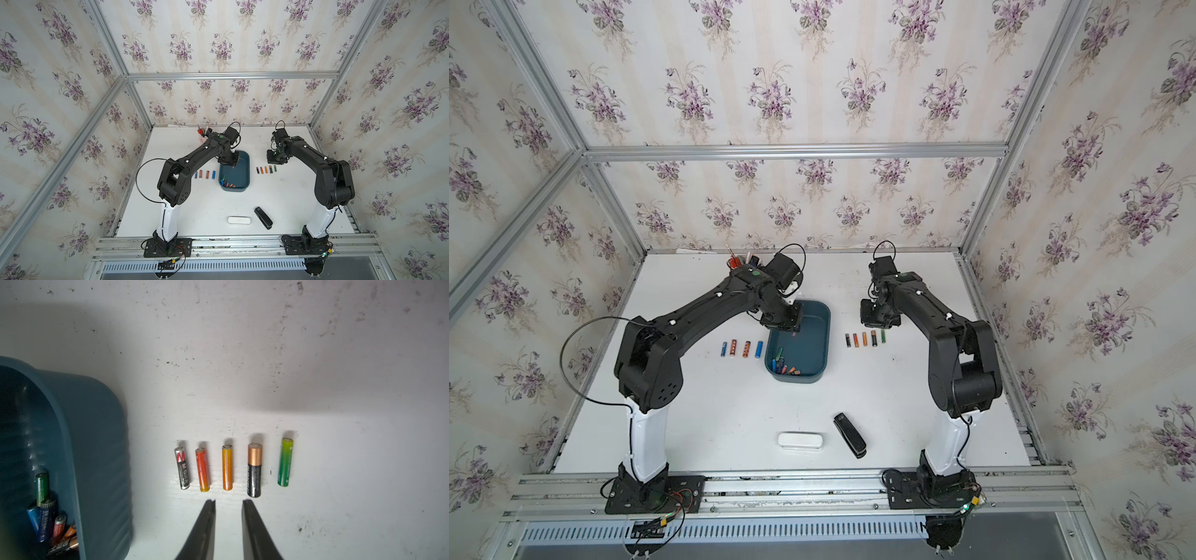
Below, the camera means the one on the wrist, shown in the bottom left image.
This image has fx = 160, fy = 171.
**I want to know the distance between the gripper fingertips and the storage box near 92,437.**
about 0.119 m

